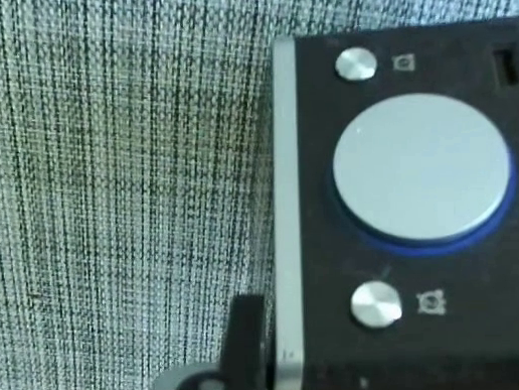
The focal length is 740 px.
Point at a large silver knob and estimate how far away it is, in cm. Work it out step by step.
Position in the image: (422, 167)
Edges: (333, 157), (510, 176)
Size in the image = sqrt((510 - 333)^2 + (176 - 157)^2) = 178 px
Actual size: about 3.7 cm
Depth = focal length * actual size / size in the image = 740 * 3.7 / 178 = 15.4 cm
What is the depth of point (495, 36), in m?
0.176
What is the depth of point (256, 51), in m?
0.236
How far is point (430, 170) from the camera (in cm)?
15.6
